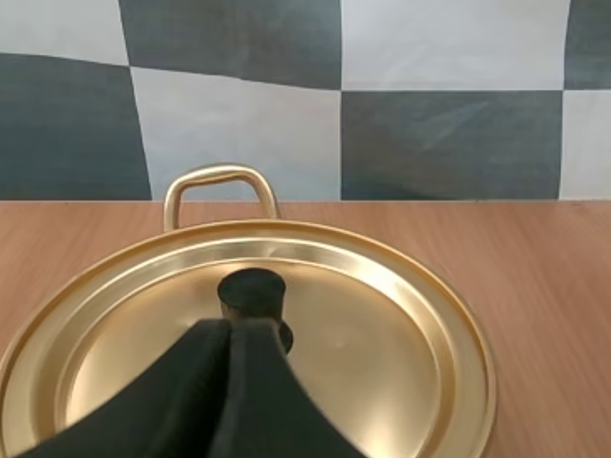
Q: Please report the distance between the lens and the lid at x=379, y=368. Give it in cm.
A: 24.2
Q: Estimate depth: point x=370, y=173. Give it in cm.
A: 46.8
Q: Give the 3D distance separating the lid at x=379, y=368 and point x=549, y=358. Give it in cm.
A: 13.3
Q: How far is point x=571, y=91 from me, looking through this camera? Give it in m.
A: 0.447
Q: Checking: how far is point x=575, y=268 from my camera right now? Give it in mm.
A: 397
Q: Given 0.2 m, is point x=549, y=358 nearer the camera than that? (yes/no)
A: No.
